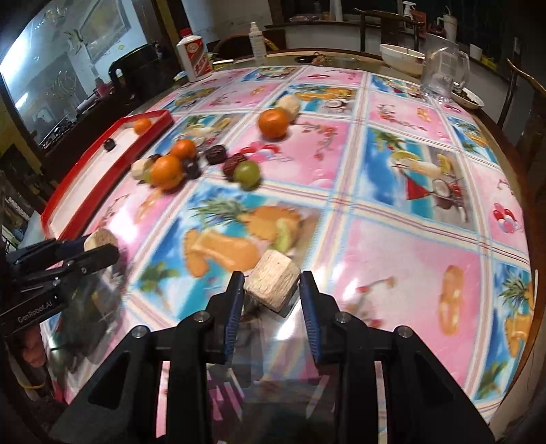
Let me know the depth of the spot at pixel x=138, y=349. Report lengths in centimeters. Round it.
It's roughly 5 cm from the lens.
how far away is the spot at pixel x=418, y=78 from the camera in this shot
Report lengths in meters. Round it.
Approximately 0.39 m.
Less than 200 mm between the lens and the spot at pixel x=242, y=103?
No.
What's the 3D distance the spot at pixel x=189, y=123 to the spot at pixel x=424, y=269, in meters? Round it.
I'd say 0.37 m.
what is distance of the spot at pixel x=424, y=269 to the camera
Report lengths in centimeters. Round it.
Somewhere near 12 cm.
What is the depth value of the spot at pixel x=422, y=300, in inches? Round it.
Somewhere near 4 in.
